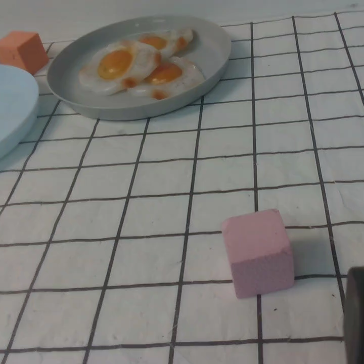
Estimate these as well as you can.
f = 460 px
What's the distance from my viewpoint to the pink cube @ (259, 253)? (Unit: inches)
Its depth is about 9.8 inches.
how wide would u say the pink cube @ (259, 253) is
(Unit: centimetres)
3.5 centimetres, roughly.
